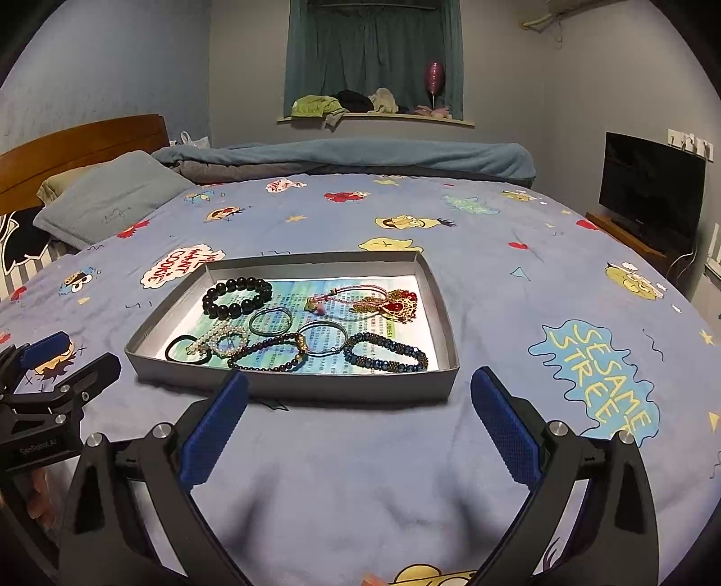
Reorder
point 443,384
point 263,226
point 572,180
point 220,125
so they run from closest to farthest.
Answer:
point 443,384 → point 263,226 → point 572,180 → point 220,125

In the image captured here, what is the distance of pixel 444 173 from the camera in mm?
1019

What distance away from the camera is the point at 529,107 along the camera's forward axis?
162.1 centimetres

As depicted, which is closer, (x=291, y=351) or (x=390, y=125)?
(x=291, y=351)

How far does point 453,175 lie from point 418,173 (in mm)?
146

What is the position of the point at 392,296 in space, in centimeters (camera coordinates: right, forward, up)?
(4.0, 30.9, -0.1)

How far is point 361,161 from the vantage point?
41.65 inches

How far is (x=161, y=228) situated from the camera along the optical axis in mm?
602

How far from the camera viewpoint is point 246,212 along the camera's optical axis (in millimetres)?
658

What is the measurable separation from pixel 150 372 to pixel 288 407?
14.0 cm

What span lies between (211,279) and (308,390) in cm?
25.9

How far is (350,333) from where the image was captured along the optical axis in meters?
0.263

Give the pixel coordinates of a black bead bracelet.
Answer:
(237, 295)

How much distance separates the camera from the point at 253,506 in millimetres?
120

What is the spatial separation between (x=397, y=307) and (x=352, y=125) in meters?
2.163

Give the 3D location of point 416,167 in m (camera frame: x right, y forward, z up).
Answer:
(0.243, 1.032, 0.525)

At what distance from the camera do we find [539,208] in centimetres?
65.6
